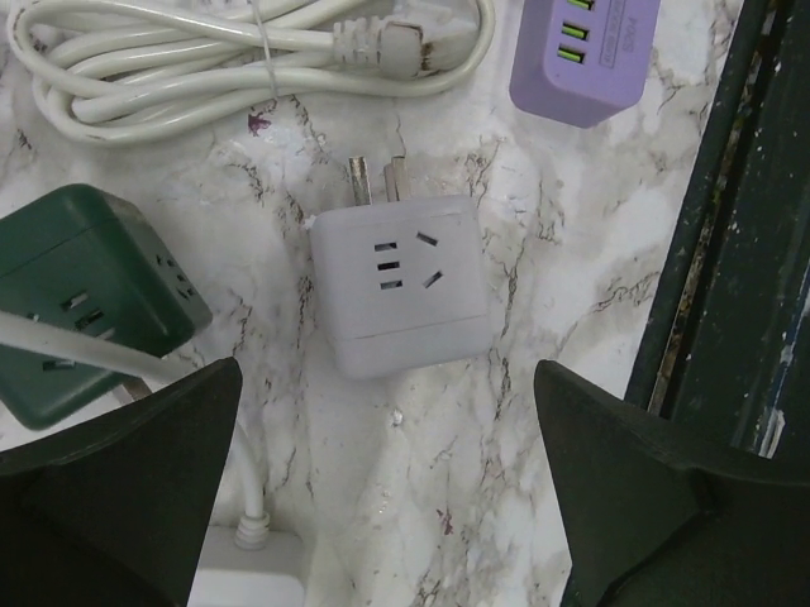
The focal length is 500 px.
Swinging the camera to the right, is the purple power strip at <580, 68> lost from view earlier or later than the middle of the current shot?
Later

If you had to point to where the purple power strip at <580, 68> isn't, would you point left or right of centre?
Left

